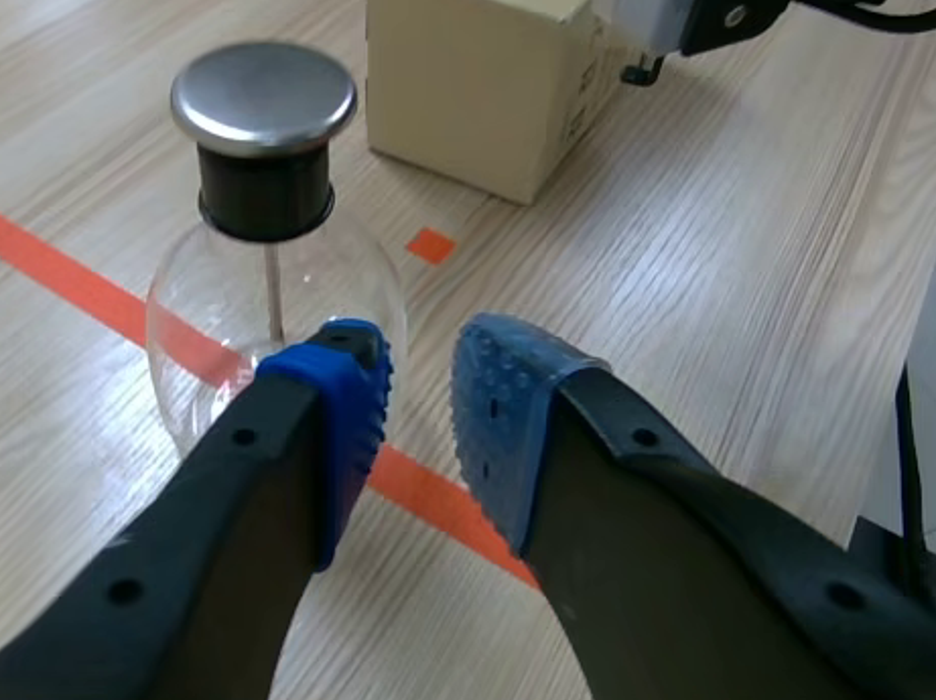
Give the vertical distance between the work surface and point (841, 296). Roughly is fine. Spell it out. zero centimetres
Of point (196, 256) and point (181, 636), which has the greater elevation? point (181, 636)
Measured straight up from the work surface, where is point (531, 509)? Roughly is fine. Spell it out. eighteen centimetres
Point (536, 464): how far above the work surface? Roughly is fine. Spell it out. eighteen centimetres
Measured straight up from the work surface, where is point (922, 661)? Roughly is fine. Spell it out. twenty-one centimetres
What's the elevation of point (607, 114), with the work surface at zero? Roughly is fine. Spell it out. zero centimetres
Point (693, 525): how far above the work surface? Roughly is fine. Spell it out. twenty-one centimetres
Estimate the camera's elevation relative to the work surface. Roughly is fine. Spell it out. twenty-seven centimetres
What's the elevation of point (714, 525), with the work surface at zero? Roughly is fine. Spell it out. twenty-one centimetres
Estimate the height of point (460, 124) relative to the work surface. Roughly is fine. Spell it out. four centimetres
